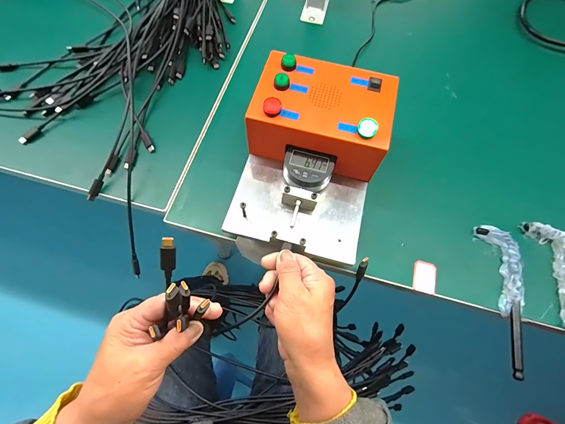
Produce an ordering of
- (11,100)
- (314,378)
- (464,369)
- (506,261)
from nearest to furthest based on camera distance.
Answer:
(314,378)
(506,261)
(11,100)
(464,369)

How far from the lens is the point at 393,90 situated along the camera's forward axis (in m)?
0.324

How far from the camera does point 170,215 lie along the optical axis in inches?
13.82

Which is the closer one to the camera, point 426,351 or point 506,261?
point 506,261

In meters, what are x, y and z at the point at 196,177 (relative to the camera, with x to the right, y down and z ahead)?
(-0.111, -0.045, 0.377)

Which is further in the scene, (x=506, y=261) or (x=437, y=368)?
(x=437, y=368)

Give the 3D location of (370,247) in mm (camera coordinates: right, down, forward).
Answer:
(105, 43, 347)

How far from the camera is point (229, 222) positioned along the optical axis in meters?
0.326

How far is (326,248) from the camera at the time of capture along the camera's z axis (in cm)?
31.6

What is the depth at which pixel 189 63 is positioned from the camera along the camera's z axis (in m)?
0.444

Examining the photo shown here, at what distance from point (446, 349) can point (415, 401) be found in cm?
25.0

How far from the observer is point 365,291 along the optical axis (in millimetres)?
1575

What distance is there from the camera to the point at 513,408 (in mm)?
936

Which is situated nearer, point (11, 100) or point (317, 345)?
point (317, 345)

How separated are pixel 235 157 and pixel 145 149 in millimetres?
116

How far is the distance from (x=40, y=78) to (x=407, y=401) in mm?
1553

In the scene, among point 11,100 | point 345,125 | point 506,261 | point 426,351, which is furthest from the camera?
point 426,351

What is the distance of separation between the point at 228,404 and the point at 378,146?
38.9 centimetres

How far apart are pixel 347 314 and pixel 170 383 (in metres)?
1.296

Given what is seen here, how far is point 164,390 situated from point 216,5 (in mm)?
620

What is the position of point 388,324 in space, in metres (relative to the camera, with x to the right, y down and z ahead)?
(0.537, 0.568, 1.472)

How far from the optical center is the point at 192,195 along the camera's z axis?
1.196 ft

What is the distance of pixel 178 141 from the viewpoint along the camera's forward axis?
0.390 metres
